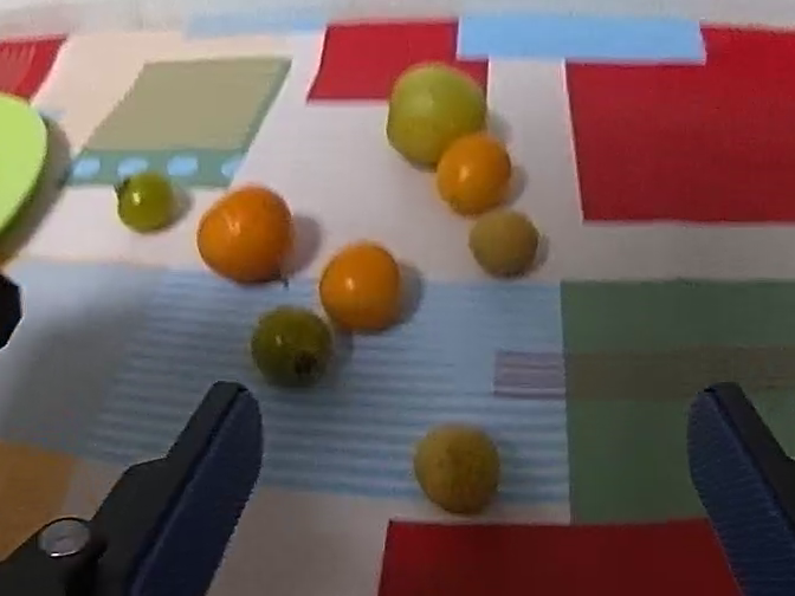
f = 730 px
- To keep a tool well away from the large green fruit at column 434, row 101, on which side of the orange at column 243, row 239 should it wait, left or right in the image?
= left
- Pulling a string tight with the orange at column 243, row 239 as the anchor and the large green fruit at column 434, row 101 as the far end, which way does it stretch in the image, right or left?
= right
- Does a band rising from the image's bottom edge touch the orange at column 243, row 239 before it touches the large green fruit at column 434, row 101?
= yes
